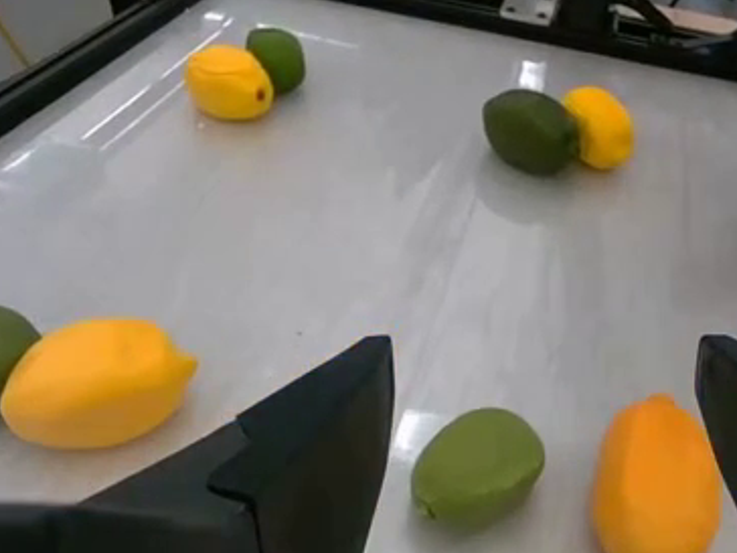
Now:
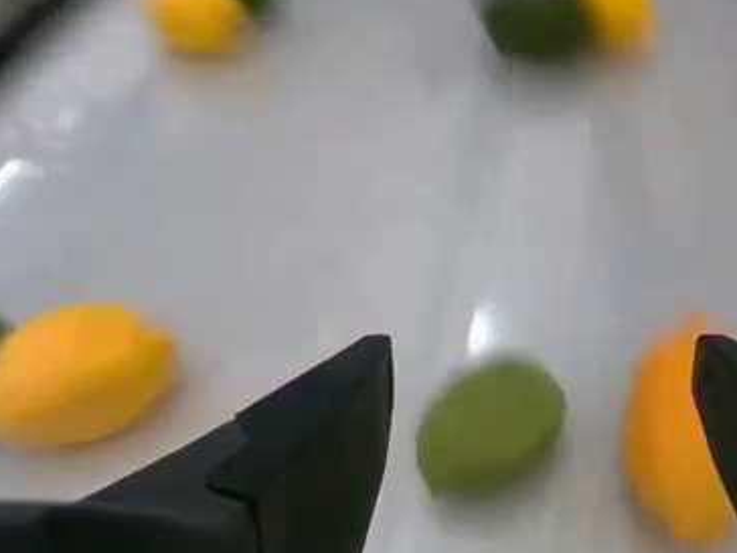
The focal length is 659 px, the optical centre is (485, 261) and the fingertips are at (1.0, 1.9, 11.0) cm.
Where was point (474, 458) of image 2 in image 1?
[462, 490]
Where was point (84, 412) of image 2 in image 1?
[106, 417]
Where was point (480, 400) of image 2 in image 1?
[470, 435]
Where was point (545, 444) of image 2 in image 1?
[525, 488]
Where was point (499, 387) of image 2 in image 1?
[487, 426]
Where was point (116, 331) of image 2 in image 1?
[149, 343]
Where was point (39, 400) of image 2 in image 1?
[72, 399]
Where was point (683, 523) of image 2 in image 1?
out of view
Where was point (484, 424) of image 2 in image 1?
[474, 460]
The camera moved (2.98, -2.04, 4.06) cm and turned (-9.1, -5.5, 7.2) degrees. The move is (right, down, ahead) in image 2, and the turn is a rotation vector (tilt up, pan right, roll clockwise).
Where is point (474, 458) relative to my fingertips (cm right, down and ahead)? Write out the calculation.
In image 1: (462, 490)
Lens distortion: small
Corrected for the turn = (462, 490) rotated by (9.1, 5.5, -7.2) degrees = (546, 376)
Disparity in y = 376 - 458 = -82 px
Pixels from centre = 376 - 261 = 115 px
Depth = (focal length · move down - pixels from centre · move ahead) / disparity = (659 · (-2.04) - 115 · 4.06) / (-82) = (-1344.36 - 466.9) / (-82) = -1811.26 / (-82) = 22.1 cm
Right of the camera = (x - centre x) · depth / focal length = (474 - 485) · 22.1 / 659 = -0.4 cm
Down from the camera = (y - centre y) · depth / focal length = (458 - 261) · 22.1 / 659 = 6.6 cm
From the fingertips = (right, down, depth) - fingertips = (-0.4, 6.6, 22.1) - (1.0, 1.9, 11.0) = (-1.4, 4.7, 11.1) cm
Would closing now pinch that exact spot? no
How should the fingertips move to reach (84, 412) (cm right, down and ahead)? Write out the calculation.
In image 1: (106, 417)
Lens distortion: small
Corrected for the turn = (106, 417) rotated by (9.1, 5.5, -7.2) degrees = (209, 344)
Disparity in x = 209 - 84 = 125 px
Pixels from centre = 209 - 485 = -276 px
Depth = (focal length · move right - pixels from centre · move ahead) / disparity = (659 · 2.98 - (-276) · 4.06) / 125 = (1963.82 - (-1120.56)) / 125 = 3084.38 / 125 = 24.7 cm
Right of the camera ≈ -15.3 cm
Down from the camera ≈ 5.7 cm
From the fingertips = (right, down, depth) - fingertips = (-15.3, 5.7, 24.7) - (1.0, 1.9, 11.0) = (-16.3, 3.8, 13.7) cm
Would closing now pinch that exact spot? no
